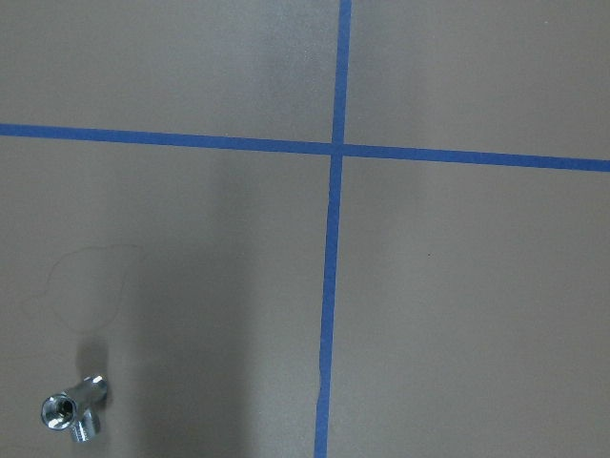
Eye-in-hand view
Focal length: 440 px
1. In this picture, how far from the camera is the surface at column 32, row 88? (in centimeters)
The surface at column 32, row 88 lies at roughly 36.9 centimetres from the camera.
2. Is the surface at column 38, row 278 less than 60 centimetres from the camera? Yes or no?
yes
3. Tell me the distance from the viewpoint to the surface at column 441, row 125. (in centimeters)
The camera sees the surface at column 441, row 125 at a depth of 37.5 centimetres.
